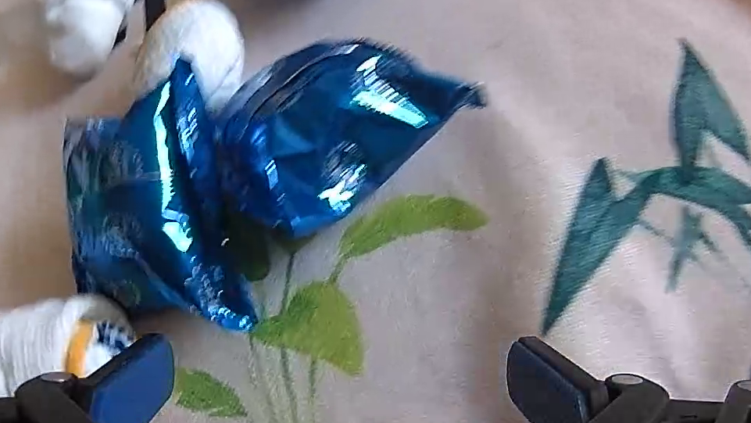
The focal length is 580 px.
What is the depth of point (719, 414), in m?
0.072
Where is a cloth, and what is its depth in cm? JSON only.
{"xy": [681, 189], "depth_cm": 18.4}
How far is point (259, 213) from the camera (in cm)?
18.6
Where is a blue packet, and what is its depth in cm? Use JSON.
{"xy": [325, 122], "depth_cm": 19.0}
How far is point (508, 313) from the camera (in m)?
0.181
